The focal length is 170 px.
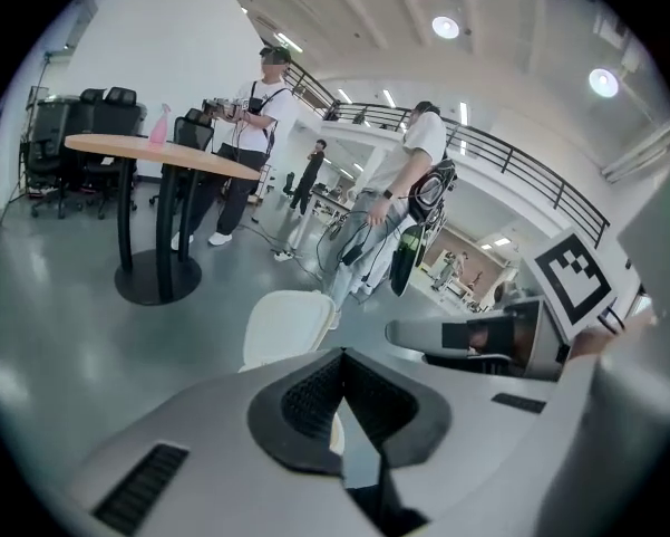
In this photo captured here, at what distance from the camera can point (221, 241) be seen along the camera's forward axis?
1.324 m

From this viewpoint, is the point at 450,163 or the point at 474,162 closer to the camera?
the point at 450,163

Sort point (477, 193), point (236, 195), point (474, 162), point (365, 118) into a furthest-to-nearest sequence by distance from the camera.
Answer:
point (365, 118)
point (477, 193)
point (474, 162)
point (236, 195)

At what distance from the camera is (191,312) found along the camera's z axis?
71.9 centimetres

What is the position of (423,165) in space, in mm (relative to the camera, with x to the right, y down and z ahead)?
(379, -447, 614)

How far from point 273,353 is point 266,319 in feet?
0.378

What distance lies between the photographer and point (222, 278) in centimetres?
103.4

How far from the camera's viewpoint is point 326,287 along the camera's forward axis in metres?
1.058

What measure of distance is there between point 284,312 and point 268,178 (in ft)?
10.437

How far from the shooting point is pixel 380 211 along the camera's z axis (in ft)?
2.236

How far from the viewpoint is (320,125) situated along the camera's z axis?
396.9cm

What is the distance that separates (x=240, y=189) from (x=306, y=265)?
96.8cm

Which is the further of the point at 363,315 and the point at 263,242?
the point at 263,242

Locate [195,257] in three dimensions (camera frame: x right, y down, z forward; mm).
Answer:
(-1031, -84, 1048)

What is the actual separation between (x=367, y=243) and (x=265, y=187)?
110.15 inches

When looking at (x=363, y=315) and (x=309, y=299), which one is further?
(x=363, y=315)

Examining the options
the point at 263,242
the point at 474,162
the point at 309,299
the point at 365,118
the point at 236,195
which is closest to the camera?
the point at 309,299

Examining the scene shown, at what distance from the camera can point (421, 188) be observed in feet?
2.335

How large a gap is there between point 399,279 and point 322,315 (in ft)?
2.016

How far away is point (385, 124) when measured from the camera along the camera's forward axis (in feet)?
10.753

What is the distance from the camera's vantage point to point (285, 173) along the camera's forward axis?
5043 millimetres

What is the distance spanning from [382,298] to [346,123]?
4.339 metres

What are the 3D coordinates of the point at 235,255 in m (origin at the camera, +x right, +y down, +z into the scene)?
(-0.846, -0.115, 1.322)
